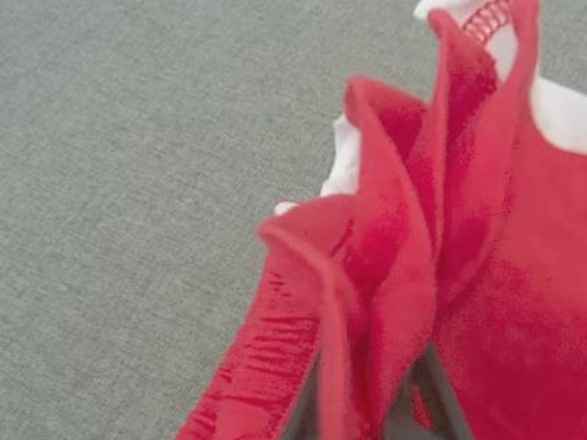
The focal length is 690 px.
<question>what depth is the spot at pixel [211, 298] at
Report lengths in millimetres. Leave out the unit.</question>
<answer>214</answer>
<question>what depth is the spot at pixel [64, 185] at
Report lengths in millimetres. Leave out the unit.</question>
<answer>253</answer>
<question>what depth is the spot at pixel [27, 92] at
Report lengths in millimetres. Leave out the unit.</question>
<answer>286</answer>
<question>what depth is the spot at pixel [150, 197] at
Report lengths in millimetres. Leave out the unit.</question>
<answer>242</answer>
<question>what depth is the spot at pixel [192, 324] at
Report lengths in millimetres. Leave out the unit.</question>
<answer>210</answer>
<question>what depth is the spot at pixel [189, 38] at
Report lengths in millimetres. Leave out the unit.</question>
<answer>289</answer>
<question>depth from camera for the spot at pixel [190, 193]
Report lengths in millimetres. Leave out the unit.</question>
<answer>239</answer>
<question>Please compute the straight-line distance between the spot at pixel [211, 298] and the spot at pixel [27, 92]. Report lengths in millimetres. Leave out the unit.</question>
<answer>125</answer>
